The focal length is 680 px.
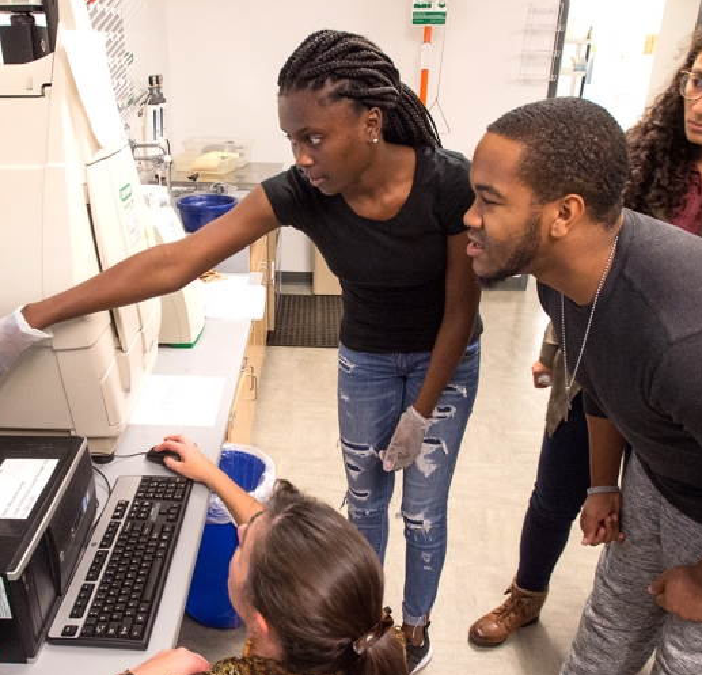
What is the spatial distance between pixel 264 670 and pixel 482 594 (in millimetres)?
1388

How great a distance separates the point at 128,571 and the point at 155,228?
3.06 ft

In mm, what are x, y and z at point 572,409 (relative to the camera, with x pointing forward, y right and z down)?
(1604, 516, 169)

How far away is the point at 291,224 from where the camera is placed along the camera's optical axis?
138 centimetres

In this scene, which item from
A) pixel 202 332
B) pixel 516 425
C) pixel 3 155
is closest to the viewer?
pixel 3 155

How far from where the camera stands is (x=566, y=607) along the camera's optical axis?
202cm

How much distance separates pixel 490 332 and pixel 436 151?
281 cm

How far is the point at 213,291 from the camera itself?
221 cm

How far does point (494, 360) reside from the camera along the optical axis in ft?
12.0

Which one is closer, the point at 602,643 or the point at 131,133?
the point at 602,643

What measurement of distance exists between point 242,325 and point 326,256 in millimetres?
631

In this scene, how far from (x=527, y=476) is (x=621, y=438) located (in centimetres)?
132

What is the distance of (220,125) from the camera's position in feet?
14.7

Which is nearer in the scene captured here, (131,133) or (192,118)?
(131,133)

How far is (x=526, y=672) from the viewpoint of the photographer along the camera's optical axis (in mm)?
1790

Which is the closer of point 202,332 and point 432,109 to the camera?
point 202,332

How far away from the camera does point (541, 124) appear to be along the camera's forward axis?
0.90 m

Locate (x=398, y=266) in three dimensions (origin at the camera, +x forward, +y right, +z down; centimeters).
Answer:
(136, 9, -14)

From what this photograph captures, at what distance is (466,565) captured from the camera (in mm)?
2155

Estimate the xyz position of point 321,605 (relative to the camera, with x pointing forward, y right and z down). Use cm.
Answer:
(80, -4, 32)

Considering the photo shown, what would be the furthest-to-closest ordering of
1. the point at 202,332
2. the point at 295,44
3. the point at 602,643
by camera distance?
the point at 295,44 > the point at 202,332 > the point at 602,643

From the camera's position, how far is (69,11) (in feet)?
4.12

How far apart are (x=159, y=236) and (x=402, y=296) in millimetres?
679
